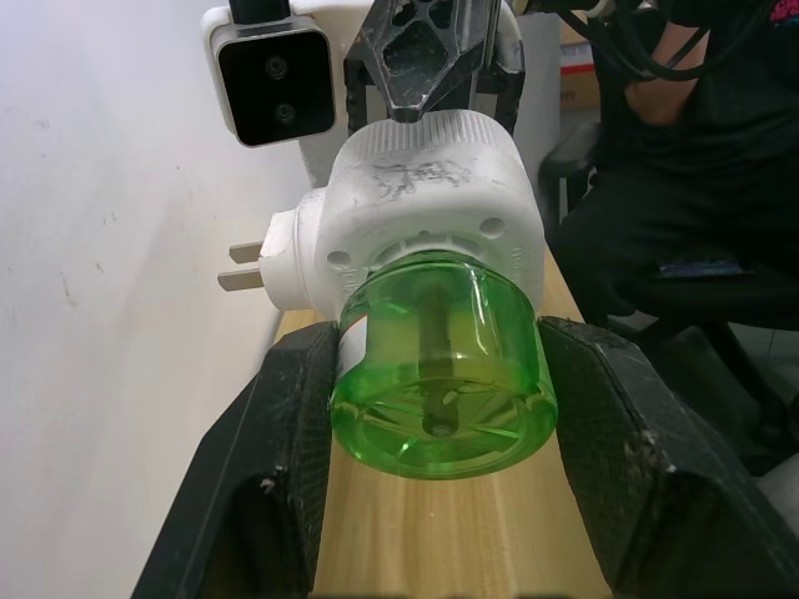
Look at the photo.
the green bottle camera depth ... 7.5cm
gripper opening for the green bottle ... 3.5cm
